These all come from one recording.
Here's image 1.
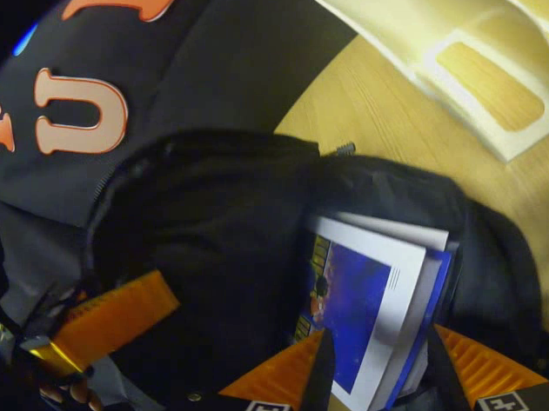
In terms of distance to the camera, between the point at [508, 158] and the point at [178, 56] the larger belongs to the point at [178, 56].
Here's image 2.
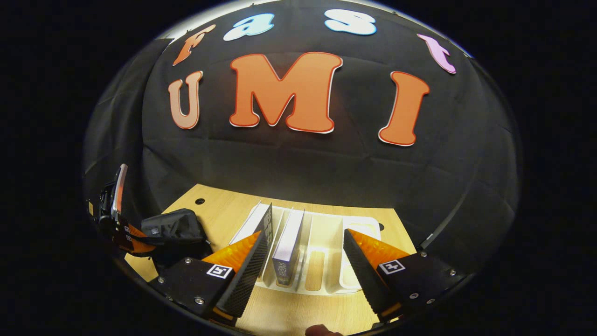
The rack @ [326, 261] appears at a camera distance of thirty-seven centimetres.
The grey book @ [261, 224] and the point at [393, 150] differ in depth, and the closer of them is the grey book @ [261, 224].
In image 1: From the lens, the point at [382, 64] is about thirty-six centimetres away.
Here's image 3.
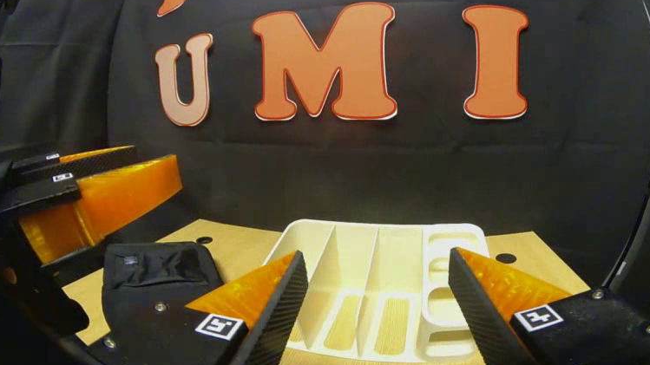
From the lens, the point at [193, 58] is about sixty-five centimetres away.
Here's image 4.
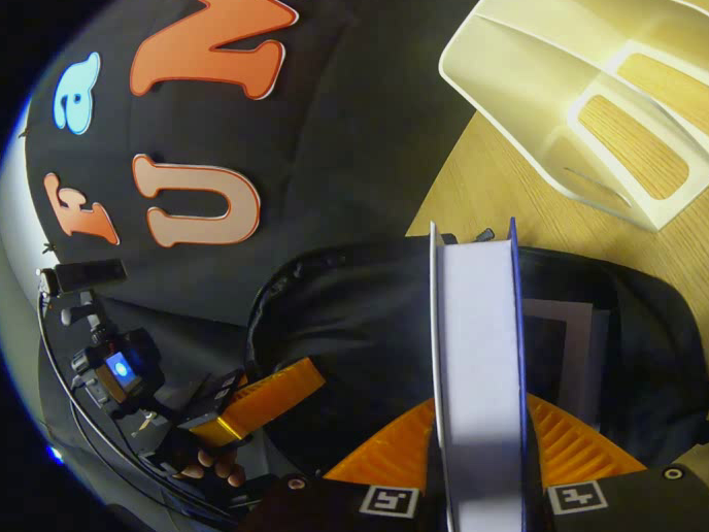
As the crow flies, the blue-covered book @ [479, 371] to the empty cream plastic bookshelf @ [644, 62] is thirty-eight centimetres.
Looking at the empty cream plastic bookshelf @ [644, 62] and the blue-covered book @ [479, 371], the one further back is the empty cream plastic bookshelf.
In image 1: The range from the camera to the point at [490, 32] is eighteen centimetres.
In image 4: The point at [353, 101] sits fifty-one centimetres from the camera.
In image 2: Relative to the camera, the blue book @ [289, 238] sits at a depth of twenty-three centimetres.
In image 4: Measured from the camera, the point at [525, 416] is ten centimetres away.
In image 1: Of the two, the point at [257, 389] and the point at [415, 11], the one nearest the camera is the point at [257, 389].
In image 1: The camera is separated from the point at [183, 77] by fifty centimetres.
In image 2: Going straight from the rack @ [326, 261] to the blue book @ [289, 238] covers twenty-five centimetres.
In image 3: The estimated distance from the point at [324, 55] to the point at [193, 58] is forty centimetres.
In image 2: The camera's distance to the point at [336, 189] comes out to fifty-eight centimetres.
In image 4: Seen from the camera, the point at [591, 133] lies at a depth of twenty-six centimetres.
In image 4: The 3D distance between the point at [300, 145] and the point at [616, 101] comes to fifty-one centimetres.
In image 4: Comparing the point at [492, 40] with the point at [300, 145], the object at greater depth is the point at [300, 145].
